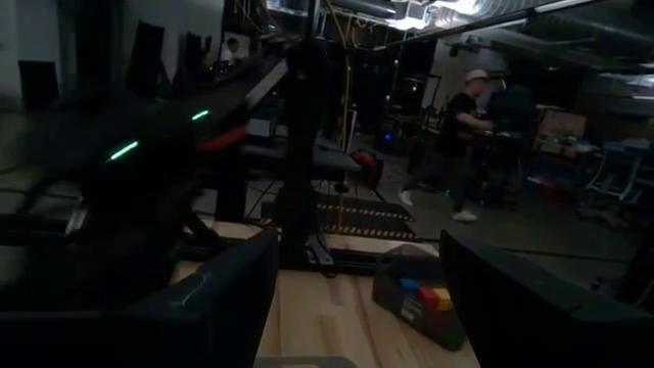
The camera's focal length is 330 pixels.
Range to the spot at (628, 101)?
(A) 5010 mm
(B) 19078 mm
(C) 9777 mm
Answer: A
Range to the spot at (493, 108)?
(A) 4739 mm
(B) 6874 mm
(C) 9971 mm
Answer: A
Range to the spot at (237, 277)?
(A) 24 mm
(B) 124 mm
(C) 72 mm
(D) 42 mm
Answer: C
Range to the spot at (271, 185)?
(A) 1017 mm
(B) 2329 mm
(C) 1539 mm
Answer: A
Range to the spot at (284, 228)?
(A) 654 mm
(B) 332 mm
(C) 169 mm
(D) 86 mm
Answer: A
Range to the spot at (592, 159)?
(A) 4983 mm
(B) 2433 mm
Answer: A
